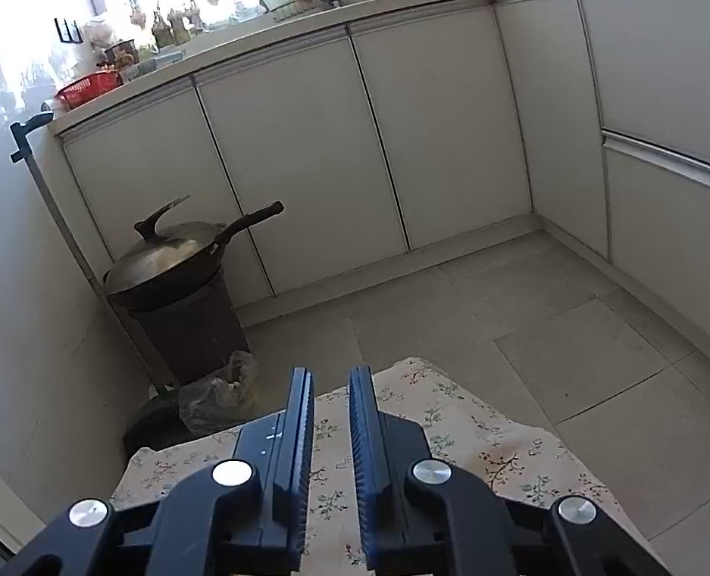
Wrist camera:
**For this image, determine the depth of the spot at pixel (492, 305). Use m. A rough figure will do.**
1.16

**What is the distance between the camera and the spot at pixel (330, 119)? Use m. A rough figure will do.**
1.12

**Work out how far the spot at pixel (403, 502) is from the spot at pixel (330, 119). Use m. A rough figure will do.**
1.15

**What distance is the spot at pixel (403, 502) from the camera at? Use m. A rough figure will do.**
0.08

**Farther one, the spot at pixel (101, 93) or the spot at pixel (558, 51)?**
spot at pixel (101, 93)

**Estimate the camera's range to the spot at pixel (121, 310). Use m. A rough figure will do.**
0.96

